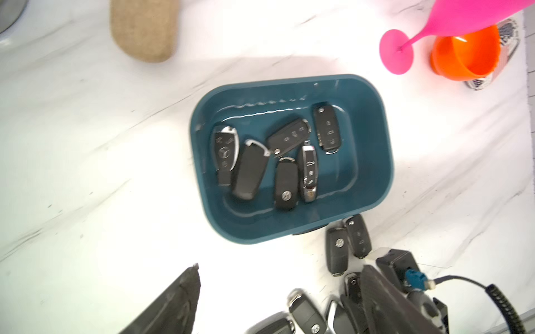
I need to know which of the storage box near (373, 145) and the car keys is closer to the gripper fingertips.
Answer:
The car keys
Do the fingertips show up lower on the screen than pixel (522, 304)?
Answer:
No
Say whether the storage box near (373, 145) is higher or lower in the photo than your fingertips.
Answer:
Higher
